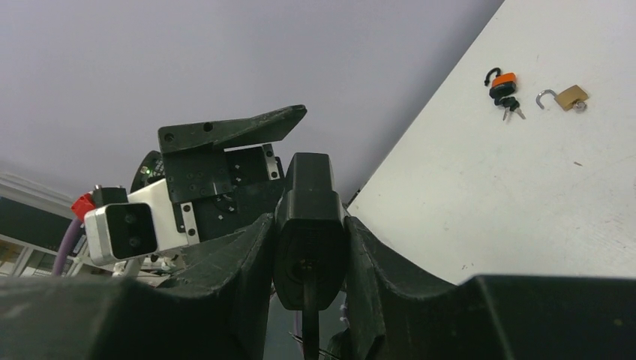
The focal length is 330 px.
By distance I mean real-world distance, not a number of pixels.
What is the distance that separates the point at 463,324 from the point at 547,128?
653mm

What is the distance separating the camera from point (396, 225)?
73.2 centimetres

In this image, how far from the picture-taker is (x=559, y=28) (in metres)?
0.619

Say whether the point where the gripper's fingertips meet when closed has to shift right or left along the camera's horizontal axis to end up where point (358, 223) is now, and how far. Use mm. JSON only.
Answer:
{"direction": "right", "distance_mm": 20}

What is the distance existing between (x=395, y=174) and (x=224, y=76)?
0.457m

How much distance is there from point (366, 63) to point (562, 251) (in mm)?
545

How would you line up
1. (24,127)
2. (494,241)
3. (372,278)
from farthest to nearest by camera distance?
(24,127), (494,241), (372,278)

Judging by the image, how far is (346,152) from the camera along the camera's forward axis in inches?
33.99

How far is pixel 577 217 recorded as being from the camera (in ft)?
1.524

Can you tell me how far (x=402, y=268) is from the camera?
0.083m

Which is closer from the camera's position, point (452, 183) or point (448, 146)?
point (452, 183)

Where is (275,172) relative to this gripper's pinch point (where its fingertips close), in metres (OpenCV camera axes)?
(-0.034, -0.024, 0.150)

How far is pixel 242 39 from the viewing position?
66.6cm

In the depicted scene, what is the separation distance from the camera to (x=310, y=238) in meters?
0.120

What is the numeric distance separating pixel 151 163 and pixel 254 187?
126 mm

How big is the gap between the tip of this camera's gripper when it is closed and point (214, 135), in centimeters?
14.1

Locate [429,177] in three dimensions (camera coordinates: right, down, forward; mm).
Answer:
(249, -5, 715)

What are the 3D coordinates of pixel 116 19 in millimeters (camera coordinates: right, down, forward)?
(-359, -288, 580)

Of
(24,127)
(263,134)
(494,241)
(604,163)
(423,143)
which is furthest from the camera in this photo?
(423,143)

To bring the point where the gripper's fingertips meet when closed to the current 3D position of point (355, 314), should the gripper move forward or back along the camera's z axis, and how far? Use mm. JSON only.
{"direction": "back", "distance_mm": 44}

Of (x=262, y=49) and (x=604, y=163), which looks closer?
(x=604, y=163)

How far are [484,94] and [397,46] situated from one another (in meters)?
0.233

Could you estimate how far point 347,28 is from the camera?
28.58 inches

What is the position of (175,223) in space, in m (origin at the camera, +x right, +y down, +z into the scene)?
(-0.113, 0.035, 0.260)

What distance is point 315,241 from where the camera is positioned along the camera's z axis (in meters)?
0.120

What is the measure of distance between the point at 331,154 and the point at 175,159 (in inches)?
24.13

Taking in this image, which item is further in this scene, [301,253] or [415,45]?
[415,45]
